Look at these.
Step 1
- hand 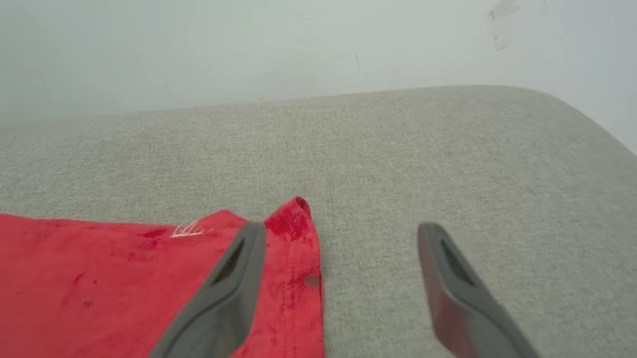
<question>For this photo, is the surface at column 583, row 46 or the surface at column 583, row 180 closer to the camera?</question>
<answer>The surface at column 583, row 180.</answer>
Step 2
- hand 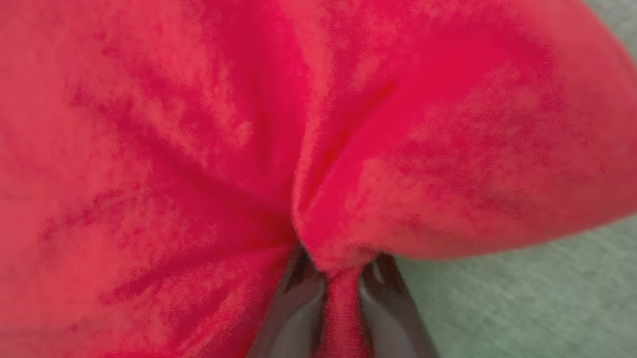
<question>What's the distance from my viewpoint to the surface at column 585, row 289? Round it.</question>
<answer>7 centimeters.</answer>
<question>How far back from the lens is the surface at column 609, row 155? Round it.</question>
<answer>7 centimeters.</answer>
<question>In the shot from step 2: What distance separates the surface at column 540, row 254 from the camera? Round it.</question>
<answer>8 centimeters.</answer>
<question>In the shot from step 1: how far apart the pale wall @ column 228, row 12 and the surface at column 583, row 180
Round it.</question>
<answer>44 centimeters.</answer>
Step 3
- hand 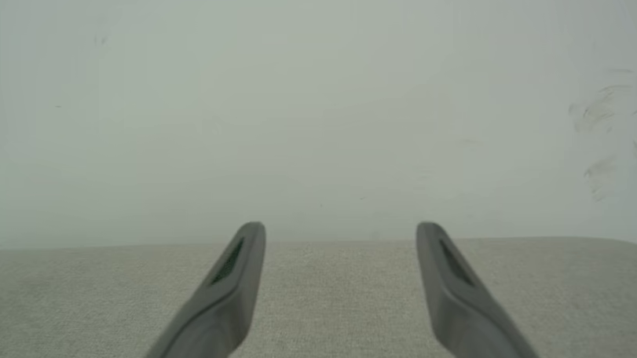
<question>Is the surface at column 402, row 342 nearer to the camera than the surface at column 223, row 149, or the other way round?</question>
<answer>The surface at column 402, row 342.</answer>
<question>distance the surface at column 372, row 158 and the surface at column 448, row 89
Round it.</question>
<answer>15 centimeters.</answer>
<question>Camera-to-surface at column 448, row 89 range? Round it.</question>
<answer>56 centimeters.</answer>
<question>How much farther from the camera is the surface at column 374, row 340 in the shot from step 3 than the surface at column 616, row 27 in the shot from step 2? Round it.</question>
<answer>22 centimeters.</answer>
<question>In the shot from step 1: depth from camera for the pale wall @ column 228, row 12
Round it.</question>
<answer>50 centimeters.</answer>
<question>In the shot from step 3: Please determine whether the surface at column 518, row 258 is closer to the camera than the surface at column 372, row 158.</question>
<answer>Yep.</answer>
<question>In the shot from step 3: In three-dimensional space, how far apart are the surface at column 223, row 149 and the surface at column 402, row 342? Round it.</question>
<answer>44 centimeters.</answer>
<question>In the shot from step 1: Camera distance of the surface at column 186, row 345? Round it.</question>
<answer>7 centimeters.</answer>
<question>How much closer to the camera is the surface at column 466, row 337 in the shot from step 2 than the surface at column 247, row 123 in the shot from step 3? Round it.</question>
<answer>53 centimeters.</answer>
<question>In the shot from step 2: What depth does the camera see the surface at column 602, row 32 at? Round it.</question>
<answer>7 centimeters.</answer>
